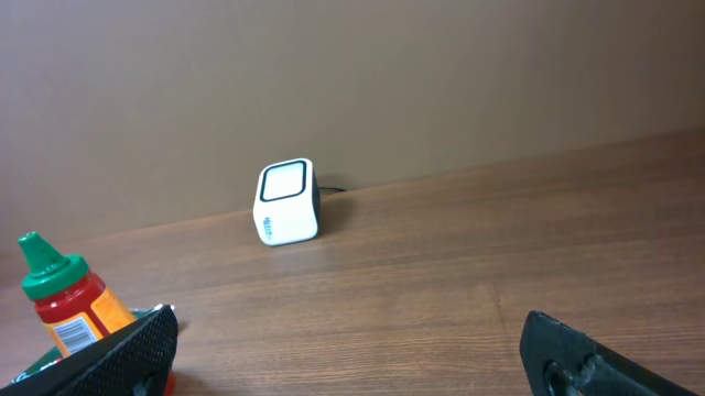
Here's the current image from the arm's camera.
- approach-axis distance from the gripper tips to the bottle (metres): 0.131
- TCP lateral offset to the bottle (metres): 0.201 left
